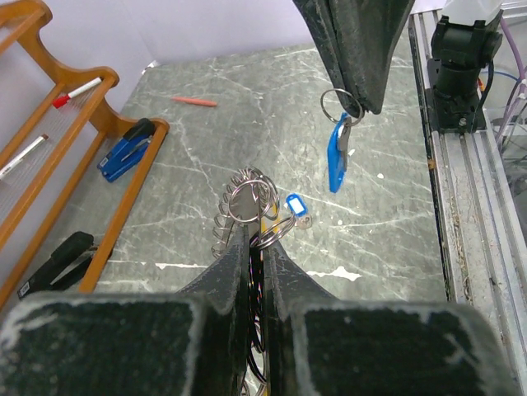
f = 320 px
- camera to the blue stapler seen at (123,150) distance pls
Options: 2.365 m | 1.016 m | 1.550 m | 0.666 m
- 0.666 m
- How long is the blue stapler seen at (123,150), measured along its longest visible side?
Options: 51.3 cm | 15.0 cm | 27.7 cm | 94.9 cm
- 15.0 cm
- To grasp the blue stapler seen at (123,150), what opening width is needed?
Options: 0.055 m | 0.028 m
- 0.055 m
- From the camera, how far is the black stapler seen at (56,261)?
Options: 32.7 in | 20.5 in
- 20.5 in
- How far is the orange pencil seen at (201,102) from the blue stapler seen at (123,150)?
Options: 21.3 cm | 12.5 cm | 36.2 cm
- 21.3 cm
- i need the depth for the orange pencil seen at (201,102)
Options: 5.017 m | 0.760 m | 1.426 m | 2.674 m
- 0.760 m
